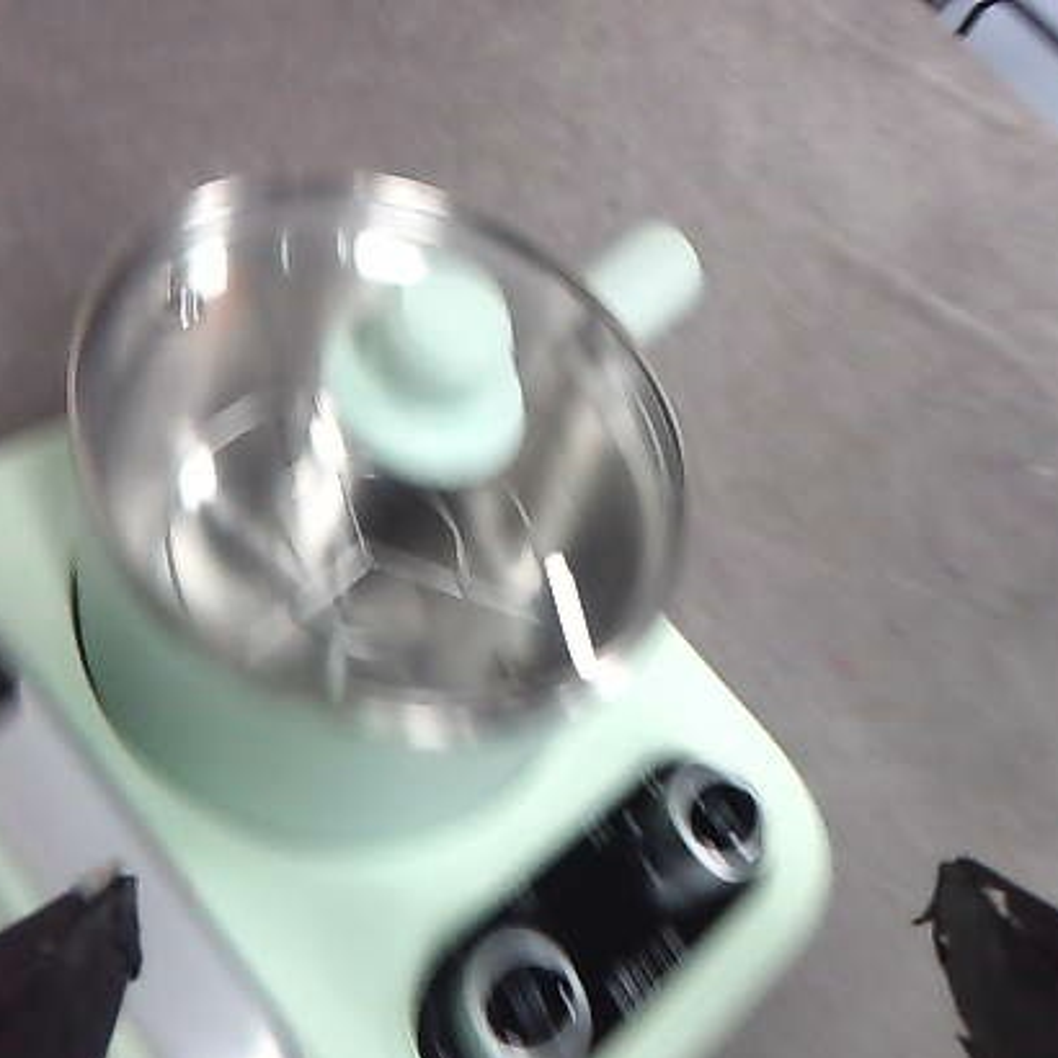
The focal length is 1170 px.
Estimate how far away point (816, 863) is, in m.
0.381
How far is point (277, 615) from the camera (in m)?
0.267
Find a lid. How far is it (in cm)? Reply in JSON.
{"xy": [378, 450], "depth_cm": 26.7}
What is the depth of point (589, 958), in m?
0.336
